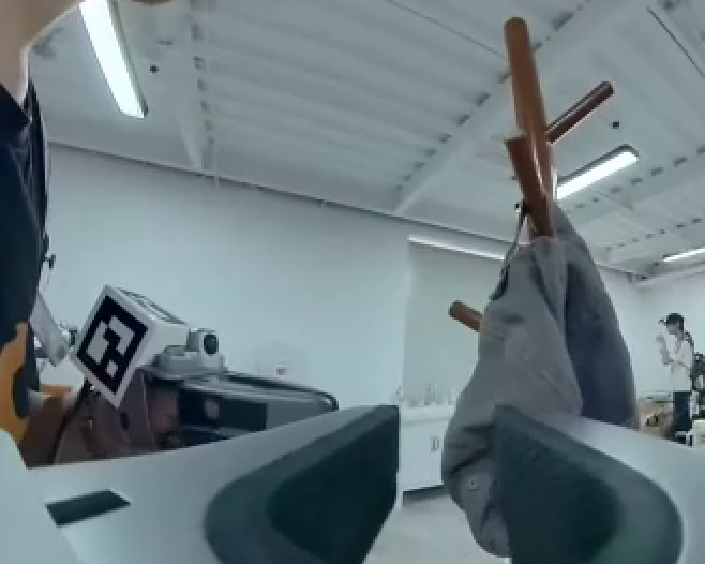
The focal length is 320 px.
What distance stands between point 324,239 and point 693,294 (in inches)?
216.02

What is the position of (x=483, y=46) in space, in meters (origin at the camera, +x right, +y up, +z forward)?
(0.662, 1.331, 1.428)

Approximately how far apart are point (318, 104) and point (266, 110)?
0.43 metres

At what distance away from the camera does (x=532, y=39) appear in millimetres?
1283

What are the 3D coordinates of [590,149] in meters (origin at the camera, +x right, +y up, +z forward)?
(1.887, 1.081, 2.004)

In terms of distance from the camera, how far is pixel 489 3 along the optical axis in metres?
1.16

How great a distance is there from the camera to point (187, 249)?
295.3 centimetres

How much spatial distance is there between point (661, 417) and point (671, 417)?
4.69 inches

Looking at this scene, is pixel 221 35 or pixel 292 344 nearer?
pixel 221 35

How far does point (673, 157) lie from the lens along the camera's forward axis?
176.8cm

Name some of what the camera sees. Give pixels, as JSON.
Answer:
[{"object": "cap", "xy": [538, 348]}]

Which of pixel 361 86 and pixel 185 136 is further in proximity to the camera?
pixel 185 136

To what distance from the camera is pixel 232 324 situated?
294.6cm

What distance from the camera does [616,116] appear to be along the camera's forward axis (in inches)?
62.96

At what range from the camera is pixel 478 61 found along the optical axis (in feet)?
5.05

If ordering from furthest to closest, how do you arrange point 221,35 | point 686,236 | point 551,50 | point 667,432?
point 686,236, point 667,432, point 221,35, point 551,50

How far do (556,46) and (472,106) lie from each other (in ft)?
2.46

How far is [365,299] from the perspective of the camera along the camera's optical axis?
3308mm
